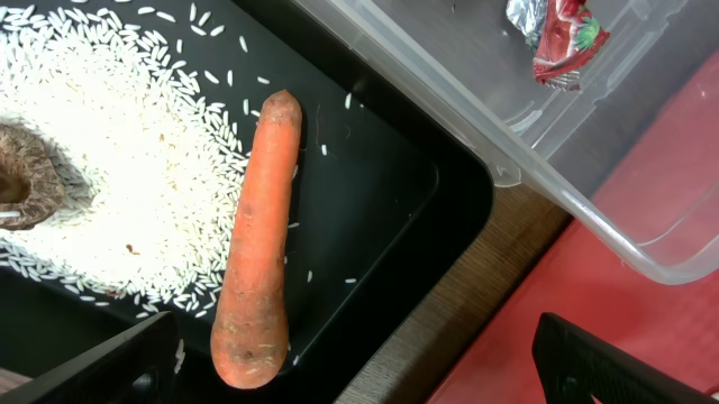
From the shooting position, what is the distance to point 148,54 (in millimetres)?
154

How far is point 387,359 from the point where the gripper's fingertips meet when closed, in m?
0.162

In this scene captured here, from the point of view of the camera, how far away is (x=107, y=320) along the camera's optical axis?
0.622ft

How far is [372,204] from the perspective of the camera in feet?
0.644

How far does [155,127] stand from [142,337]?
0.114 metres

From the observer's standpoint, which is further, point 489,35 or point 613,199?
point 613,199

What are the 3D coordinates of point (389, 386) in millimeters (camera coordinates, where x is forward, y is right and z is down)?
(249, 20, 126)

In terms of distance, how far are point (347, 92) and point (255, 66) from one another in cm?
4.3

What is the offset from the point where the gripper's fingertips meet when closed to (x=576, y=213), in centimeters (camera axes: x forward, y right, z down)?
(0.1, 5.9, -3.1)

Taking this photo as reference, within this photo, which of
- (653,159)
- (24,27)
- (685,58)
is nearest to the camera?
(24,27)

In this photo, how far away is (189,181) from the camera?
0.173 m

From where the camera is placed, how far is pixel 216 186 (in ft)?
0.580

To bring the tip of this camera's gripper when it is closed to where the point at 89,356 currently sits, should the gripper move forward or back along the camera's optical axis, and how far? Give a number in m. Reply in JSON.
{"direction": "back", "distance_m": 0.027}

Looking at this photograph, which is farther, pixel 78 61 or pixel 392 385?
pixel 392 385

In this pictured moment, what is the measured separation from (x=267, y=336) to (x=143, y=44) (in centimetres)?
14.1

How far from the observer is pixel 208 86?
0.162m

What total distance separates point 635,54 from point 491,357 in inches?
8.01

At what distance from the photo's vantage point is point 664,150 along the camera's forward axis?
0.709ft

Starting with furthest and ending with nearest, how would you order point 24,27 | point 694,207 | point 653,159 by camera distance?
point 694,207
point 653,159
point 24,27

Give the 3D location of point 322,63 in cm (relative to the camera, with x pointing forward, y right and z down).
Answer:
(16.4, -1.7, -6.3)

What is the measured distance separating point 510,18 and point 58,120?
8.00 inches

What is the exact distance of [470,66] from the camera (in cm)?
18.1

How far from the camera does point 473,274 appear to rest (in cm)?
22.8

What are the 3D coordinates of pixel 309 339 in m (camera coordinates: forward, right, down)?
(0.220, -0.031, 0.083)

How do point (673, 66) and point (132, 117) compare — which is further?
point (673, 66)

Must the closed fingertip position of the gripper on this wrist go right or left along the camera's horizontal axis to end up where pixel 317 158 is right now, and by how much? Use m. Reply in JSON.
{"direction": "left", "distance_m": 0.021}
